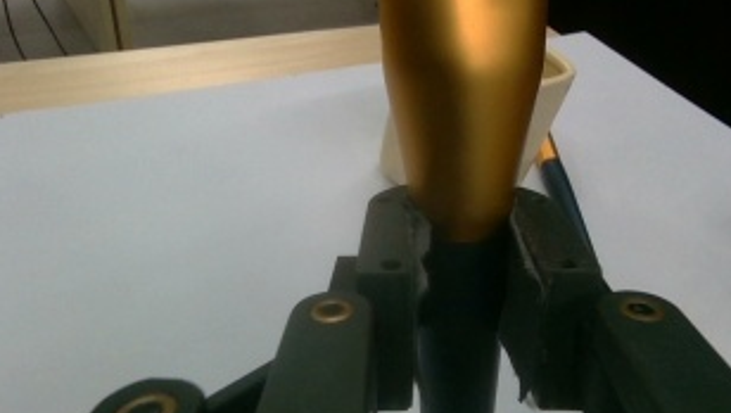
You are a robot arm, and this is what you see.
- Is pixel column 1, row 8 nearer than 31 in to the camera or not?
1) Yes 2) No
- 2
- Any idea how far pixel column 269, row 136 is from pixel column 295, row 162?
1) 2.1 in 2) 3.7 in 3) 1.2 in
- 3
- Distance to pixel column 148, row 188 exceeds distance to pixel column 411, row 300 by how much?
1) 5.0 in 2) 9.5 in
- 2
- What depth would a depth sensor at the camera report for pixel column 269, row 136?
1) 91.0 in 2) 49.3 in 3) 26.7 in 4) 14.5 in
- 4
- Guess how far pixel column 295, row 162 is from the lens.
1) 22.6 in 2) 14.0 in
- 2
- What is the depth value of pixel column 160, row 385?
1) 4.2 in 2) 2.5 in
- 2
